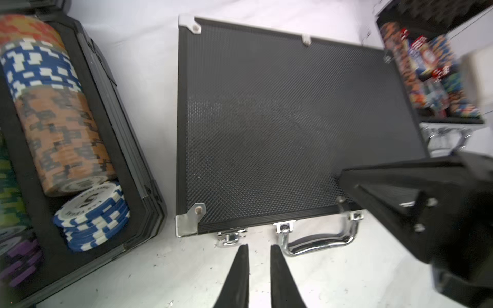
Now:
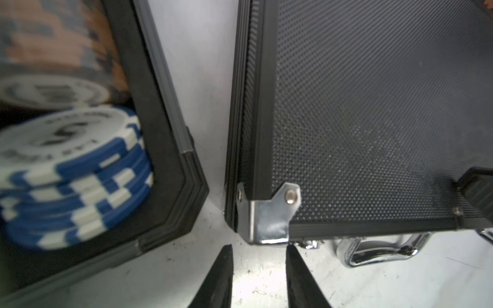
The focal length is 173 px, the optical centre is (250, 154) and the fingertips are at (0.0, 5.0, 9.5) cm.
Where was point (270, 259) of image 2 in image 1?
[227, 258]
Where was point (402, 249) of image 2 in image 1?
[344, 238]
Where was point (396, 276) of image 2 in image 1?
[345, 261]
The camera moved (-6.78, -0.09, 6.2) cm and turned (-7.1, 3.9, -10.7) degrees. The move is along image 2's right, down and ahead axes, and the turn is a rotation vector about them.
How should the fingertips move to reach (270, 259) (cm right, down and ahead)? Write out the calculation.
In image 1: (227, 258)
Lens distortion: small
Corrected for the turn = (227, 258) rotated by (7.1, -3.9, 10.7) degrees = (201, 225)
Shift in x = 201 - 270 = -69 px
Pixels from centre = 201 - 250 = -49 px
Depth = (focal length * move right - pixels from centre * move ahead) / shift = (173 * (-6.78) - (-49) * 6.2) / (-69) = (-1172.94 - (-303.8)) / (-69) = -869.14 / (-69) = 12.6 cm
Right of the camera ~ 1.4 cm
Down from the camera ~ 7.2 cm
Offset = (right, down, depth) - fingertips = (1.4, 7.2, 12.6) - (0.0, 5.0, 9.5) = (1.4, 2.2, 3.1) cm
Between the fingers? no
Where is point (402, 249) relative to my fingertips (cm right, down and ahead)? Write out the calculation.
In image 1: (344, 238)
Lens distortion: small
Corrected for the turn = (344, 238) rotated by (7.1, -3.9, 10.7) degrees = (311, 224)
Shift in x = 311 - 402 = -91 px
Pixels from centre = 311 - 250 = 61 px
Depth = (focal length * move right - pixels from centre * move ahead) / shift = (173 * (-6.78) - 61 * 6.2) / (-91) = (-1172.94 - 378.2) / (-91) = -1551.14 / (-91) = 17.0 cm
Right of the camera ~ 14.9 cm
Down from the camera ~ 8.8 cm
Offset = (right, down, depth) - fingertips = (14.9, 8.8, 17.0) - (0.0, 5.0, 9.5) = (14.9, 3.8, 7.5) cm
Between the fingers? no
